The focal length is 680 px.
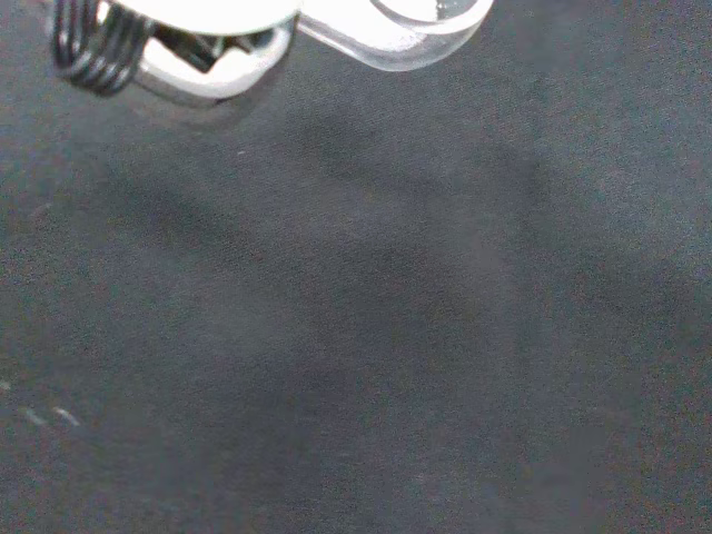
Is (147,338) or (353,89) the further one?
(353,89)

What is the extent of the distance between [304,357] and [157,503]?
0.043 metres

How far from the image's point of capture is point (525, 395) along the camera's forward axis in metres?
0.164

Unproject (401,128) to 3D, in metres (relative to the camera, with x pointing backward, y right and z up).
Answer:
(-0.189, 0.012, 0.039)

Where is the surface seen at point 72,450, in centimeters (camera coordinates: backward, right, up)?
(-14.2, -5.9, -3.8)

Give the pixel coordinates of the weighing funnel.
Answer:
[388,37]

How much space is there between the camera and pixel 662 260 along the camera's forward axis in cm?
18.6

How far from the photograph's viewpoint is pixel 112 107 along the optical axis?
0.576 ft

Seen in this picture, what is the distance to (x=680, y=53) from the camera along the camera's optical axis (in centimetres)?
22.0

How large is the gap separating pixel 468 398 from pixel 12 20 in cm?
15.2

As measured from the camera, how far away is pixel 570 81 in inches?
8.14

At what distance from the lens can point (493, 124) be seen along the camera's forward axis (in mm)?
195

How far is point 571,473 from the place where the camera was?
0.519 ft

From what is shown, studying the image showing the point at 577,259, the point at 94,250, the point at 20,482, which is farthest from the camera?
the point at 577,259

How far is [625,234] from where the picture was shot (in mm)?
188

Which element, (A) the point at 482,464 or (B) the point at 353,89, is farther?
(B) the point at 353,89

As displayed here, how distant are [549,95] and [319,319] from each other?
0.329 feet

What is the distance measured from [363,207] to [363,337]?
0.117 ft
